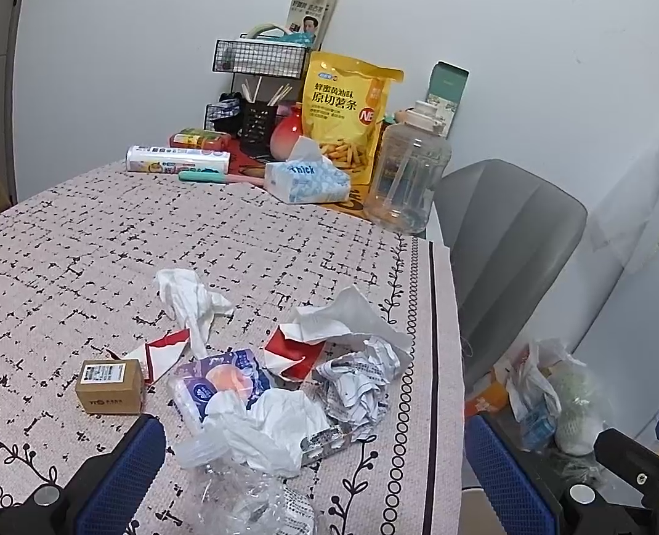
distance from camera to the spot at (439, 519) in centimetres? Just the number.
21.7
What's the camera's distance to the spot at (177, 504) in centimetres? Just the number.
18.6
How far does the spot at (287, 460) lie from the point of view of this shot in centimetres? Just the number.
21.3
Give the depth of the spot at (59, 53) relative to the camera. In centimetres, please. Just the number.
107.7
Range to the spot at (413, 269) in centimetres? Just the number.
54.3
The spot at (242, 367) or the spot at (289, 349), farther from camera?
spot at (289, 349)
